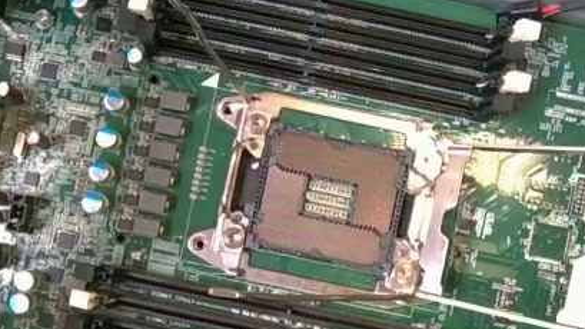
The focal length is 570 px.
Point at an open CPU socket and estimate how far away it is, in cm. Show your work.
Location: (326, 198)
Edge pixels: (402, 296), (431, 124)
Span in the image = √((431 - 402)² + (296 - 124)²) = 174 px
Physical span ≈ 7.1 cm
Distance from the camera = focal length × physical span / span in the image = 570 × 7.1 / 174 = 23.3 cm
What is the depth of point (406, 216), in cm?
22.9
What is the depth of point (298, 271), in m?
0.230
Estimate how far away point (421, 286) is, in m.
0.221
